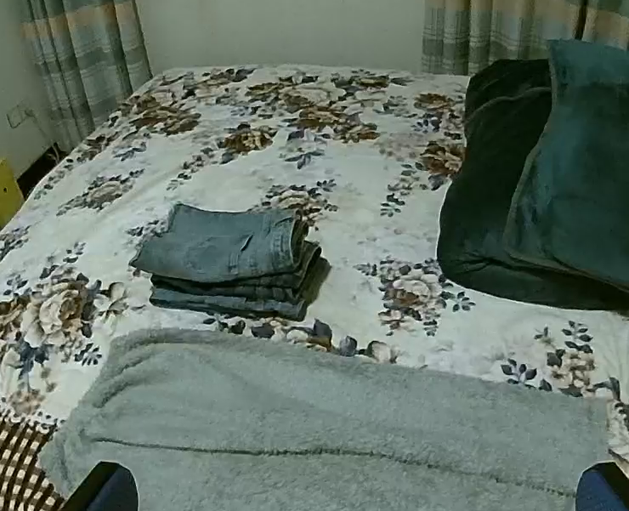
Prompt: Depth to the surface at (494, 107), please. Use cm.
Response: Depth: 111.5 cm.

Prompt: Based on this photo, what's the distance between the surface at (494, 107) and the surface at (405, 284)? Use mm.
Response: Roughly 474 mm in a straight line.

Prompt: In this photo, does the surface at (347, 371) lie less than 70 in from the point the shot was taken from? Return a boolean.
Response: true

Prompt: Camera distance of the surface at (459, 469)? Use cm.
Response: Somewhere near 70.5 cm.

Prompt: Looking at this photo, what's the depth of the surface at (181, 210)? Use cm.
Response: 106.3 cm from the camera.

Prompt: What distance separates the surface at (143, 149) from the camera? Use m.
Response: Its depth is about 1.500 m.

